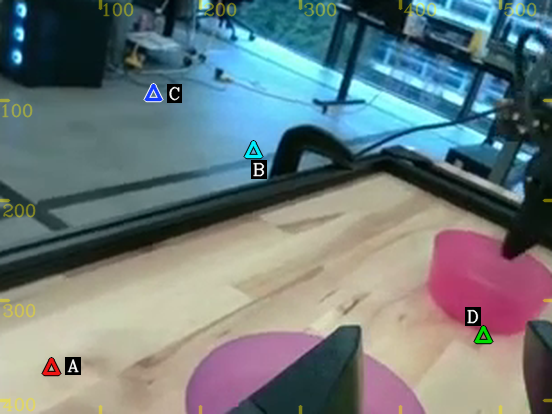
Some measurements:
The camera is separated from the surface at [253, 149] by 3.53 m.
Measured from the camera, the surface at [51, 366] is 0.33 m away.
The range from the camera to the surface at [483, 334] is 0.46 m.
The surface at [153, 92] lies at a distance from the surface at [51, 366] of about 3.88 m.
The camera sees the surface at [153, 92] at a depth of 4.06 m.
